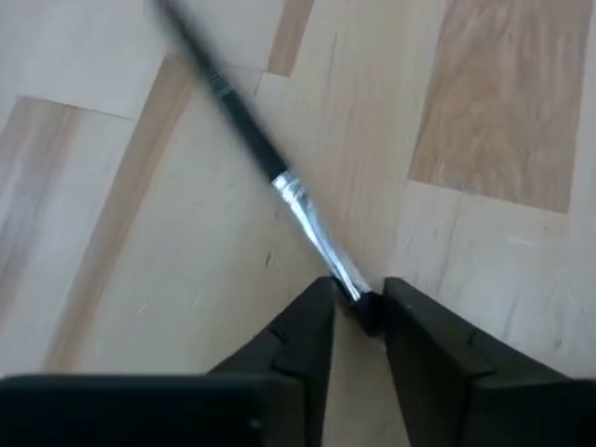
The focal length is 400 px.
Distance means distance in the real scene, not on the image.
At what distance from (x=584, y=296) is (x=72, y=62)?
6.63 inches

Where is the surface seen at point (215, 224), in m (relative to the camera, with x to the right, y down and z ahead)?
(-0.023, 0.000, 0.117)

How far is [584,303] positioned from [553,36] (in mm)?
81

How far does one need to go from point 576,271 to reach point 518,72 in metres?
0.061

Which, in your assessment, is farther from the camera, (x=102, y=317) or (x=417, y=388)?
(x=102, y=317)

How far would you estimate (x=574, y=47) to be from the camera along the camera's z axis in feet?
0.386

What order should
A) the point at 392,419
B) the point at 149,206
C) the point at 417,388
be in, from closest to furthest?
the point at 417,388, the point at 392,419, the point at 149,206

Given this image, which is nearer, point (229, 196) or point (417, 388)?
point (417, 388)

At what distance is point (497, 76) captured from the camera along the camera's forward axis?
0.388 ft

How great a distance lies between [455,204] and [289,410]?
82mm

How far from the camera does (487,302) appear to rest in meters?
0.103

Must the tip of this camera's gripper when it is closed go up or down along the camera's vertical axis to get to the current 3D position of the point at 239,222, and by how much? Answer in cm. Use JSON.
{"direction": "up", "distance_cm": 1.9}

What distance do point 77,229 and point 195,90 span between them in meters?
0.055

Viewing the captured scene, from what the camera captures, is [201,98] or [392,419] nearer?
[392,419]

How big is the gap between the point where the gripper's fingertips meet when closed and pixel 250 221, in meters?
0.037

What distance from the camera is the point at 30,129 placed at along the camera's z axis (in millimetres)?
131

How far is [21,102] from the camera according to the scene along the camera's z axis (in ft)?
0.439

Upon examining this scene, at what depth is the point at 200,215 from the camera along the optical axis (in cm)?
11.8

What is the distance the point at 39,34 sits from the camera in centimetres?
14.0

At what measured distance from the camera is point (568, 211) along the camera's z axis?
4.19 inches

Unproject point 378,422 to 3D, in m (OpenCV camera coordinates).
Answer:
(0.020, 0.050, 0.100)

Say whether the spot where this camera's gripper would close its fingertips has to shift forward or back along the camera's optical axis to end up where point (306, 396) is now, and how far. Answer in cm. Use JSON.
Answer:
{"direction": "back", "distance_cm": 4.8}

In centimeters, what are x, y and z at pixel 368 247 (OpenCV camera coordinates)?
(1.9, 0.7, 11.0)

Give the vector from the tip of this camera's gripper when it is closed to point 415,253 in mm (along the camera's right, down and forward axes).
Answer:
(15, -11, 0)

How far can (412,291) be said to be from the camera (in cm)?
9.2

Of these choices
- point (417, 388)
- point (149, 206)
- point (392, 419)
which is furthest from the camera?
point (149, 206)

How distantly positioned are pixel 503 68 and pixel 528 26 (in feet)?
0.057
